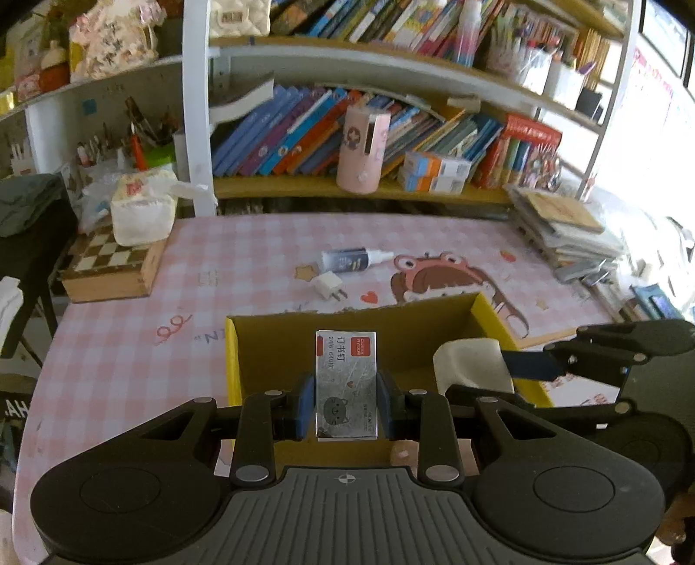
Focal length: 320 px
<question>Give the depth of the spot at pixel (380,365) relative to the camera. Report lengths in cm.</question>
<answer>Approximately 34.0 cm.</answer>
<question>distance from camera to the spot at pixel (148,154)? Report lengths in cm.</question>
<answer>It's 55.3 cm away.</answer>
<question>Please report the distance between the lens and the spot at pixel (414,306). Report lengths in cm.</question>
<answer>The depth is 28.9 cm.</answer>
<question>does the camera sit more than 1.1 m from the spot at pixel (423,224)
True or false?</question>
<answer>false</answer>
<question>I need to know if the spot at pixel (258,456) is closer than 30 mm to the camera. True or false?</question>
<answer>false</answer>
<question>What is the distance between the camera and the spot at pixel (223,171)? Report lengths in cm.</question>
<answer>Roughly 59.8 cm.</answer>
